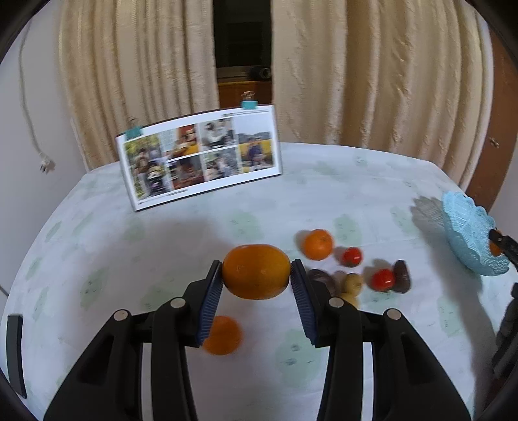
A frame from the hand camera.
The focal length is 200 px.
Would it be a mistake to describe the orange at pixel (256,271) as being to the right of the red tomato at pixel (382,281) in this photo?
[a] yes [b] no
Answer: [a] yes
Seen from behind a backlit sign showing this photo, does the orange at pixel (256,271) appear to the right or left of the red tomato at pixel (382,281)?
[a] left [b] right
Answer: [b] right
